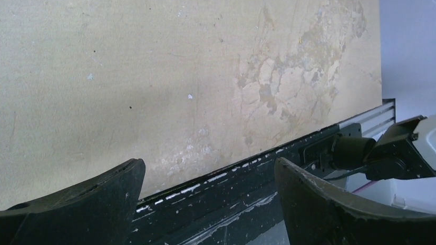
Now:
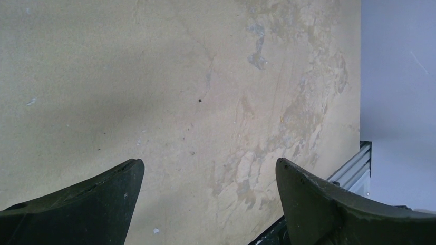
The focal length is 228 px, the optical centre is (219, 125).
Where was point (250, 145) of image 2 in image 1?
[271, 53]
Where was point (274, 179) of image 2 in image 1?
[294, 96]
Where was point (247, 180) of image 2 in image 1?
[268, 85]
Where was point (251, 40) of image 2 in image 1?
out of view
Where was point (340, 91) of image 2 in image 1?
[359, 35]
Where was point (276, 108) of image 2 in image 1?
[295, 28]
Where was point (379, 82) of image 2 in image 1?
[400, 34]
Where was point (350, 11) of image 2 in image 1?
out of view
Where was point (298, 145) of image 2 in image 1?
[317, 72]
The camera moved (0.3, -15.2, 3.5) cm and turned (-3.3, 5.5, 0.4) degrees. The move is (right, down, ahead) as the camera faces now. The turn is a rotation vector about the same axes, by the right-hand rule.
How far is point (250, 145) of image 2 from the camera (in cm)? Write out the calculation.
In image 1: (271, 53)
Lens distortion: small
With the camera's turn undone = (271, 53) rotated by (3.3, -5.5, -0.4) degrees = (249, 39)
Disparity in y = 39 − 145 = -106 px
Pixels from centre = 39 − 125 = -86 px
Depth = (focal length × move down − pixels from centre × move ahead) ÷ disparity = (228 × (-15.2) − (-86) × 3.5) ÷ (-106) = (-3465.6 − (-301)) ÷ (-106) = -3164.6 ÷ (-106) = 29.9 cm
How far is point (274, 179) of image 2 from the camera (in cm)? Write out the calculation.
In image 1: (294, 96)
Lens distortion: small
With the camera's turn undone = (294, 96) rotated by (3.3, -5.5, -0.4) degrees = (271, 83)
Disparity in y = 83 − 179 = -96 px
Pixels from centre = 83 − 125 = -42 px
Depth = (focal length × move down − pixels from centre × move ahead) ÷ disparity = (228 × (-15.2) − (-42) × 3.5) ÷ (-96) = (-3465.6 − (-147)) ÷ (-96) = -3318.6 ÷ (-96) = 34.6 cm
